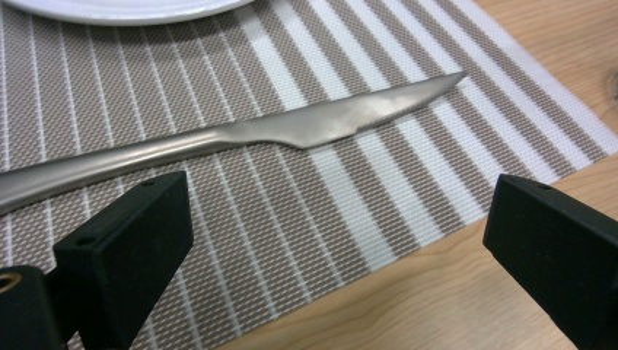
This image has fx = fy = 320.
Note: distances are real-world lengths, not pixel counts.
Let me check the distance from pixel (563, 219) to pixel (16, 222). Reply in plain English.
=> Between pixel (563, 219) and pixel (16, 222), the distance is 0.169 m.
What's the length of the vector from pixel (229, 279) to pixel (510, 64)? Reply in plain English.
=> The distance of pixel (229, 279) from pixel (510, 64) is about 0.188 m.
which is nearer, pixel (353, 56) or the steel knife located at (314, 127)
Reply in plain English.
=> Comparing pixel (353, 56) and the steel knife located at (314, 127), the smaller distance from the camera belongs to the steel knife located at (314, 127).
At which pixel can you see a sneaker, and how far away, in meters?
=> I can't spot any sneaker.
